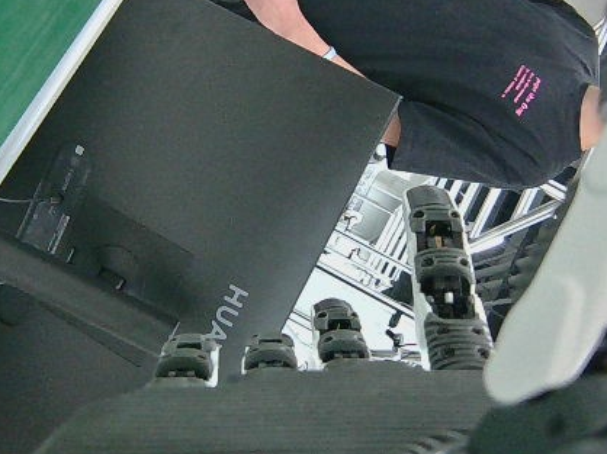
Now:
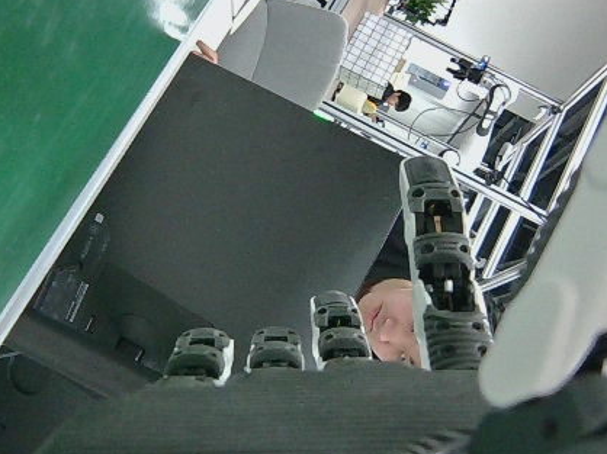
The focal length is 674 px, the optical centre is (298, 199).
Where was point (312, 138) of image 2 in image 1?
[292, 68]
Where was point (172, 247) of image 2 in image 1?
[152, 178]
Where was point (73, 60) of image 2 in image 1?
out of view
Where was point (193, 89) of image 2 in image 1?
[173, 18]
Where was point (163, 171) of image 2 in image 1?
[142, 102]
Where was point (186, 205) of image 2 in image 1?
[166, 136]
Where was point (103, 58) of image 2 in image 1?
out of view
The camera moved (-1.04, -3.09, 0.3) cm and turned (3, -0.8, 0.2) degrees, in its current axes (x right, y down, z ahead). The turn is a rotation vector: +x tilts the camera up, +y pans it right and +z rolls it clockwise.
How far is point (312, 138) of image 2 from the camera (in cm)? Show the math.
In image 1: (292, 68)
Lens distortion: small
With the camera's turn undone = (292, 68) rotated by (-3, 0.8, -0.2) degrees = (301, 104)
Shift in y = 104 − 138 = -34 px
Pixels from centre = 104 − 199 = -95 px
Depth = (focal length × move down − pixels from centre × move ahead) ÷ shift = (674 × (-3.09) − (-95) × 0.3) ÷ (-34) = (-2082.66 − (-28.5)) ÷ (-34) = -2054.16 ÷ (-34) = 60.4 cm
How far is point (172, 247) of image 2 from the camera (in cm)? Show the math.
In image 1: (152, 178)
Lens distortion: small
With the camera's turn undone = (152, 178) rotated by (-3, 0.8, -0.2) degrees = (162, 214)
Shift in y = 214 − 247 = -33 px
Pixels from centre = 214 − 199 = 15 px
Depth = (focal length × move down − pixels from centre × move ahead) ÷ shift = (674 × (-3.09) − 15 × 0.3) ÷ (-33) = (-2082.66 − 4.5) ÷ (-33) = -2087.16 ÷ (-33) = 63.2 cm
